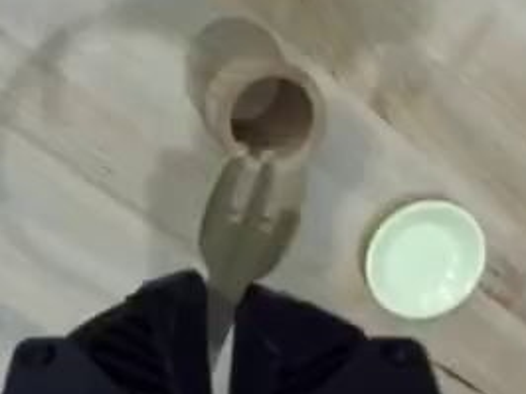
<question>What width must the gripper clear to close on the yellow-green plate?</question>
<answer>approx. 3.3 in</answer>
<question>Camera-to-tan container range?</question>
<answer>approx. 15.7 in</answer>
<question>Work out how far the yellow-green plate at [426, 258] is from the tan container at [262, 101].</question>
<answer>approx. 6.2 in</answer>
